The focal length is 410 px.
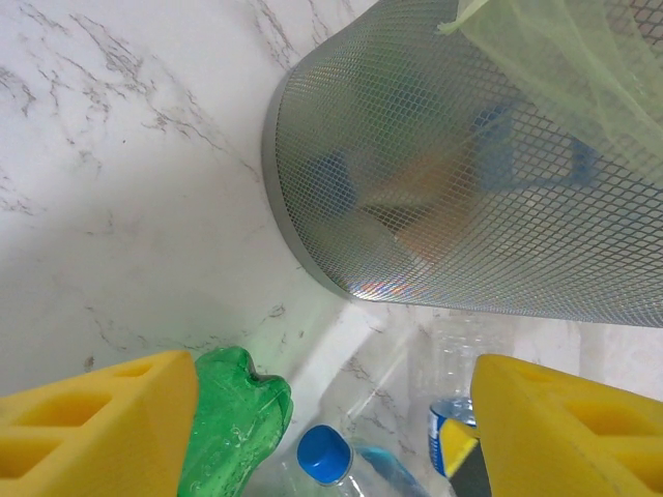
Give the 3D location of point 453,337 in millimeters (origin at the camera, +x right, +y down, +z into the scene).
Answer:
(131, 96, 430)

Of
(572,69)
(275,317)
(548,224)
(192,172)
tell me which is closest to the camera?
(572,69)

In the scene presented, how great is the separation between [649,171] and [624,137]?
1.4cm

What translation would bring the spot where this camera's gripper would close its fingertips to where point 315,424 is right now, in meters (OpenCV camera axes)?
(-0.012, 0.099, 0.198)

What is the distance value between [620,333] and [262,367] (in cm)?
74.8

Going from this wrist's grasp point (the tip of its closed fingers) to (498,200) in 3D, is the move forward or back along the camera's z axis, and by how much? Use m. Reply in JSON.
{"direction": "forward", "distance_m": 0.073}

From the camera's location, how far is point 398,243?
222mm

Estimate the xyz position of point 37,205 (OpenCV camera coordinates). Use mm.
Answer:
(-139, -20, 191)

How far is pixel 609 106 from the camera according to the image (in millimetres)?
120

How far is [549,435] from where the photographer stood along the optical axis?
62mm

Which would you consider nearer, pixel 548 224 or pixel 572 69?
pixel 572 69

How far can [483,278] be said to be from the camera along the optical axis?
0.676 ft

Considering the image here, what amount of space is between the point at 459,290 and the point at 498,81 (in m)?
0.12

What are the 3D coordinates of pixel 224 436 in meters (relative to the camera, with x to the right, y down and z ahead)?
(-0.049, 0.087, 0.186)

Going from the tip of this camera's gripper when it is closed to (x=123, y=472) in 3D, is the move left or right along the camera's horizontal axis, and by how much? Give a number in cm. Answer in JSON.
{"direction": "left", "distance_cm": 3.5}

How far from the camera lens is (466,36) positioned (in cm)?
15.3

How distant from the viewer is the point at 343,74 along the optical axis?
22.3cm

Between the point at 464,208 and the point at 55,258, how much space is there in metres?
0.19

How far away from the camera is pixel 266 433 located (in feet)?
0.65

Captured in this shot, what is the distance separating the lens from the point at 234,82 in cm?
27.3

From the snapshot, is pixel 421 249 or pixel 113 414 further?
pixel 421 249

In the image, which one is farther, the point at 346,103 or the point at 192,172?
the point at 192,172

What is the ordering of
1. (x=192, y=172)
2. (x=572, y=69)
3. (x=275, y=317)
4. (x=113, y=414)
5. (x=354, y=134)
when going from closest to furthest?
(x=113, y=414) < (x=572, y=69) < (x=354, y=134) < (x=192, y=172) < (x=275, y=317)

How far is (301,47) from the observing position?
0.32 metres

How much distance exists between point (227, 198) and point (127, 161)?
0.06m

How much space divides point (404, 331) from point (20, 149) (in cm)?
30.9

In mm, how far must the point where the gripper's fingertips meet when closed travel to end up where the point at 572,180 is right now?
113
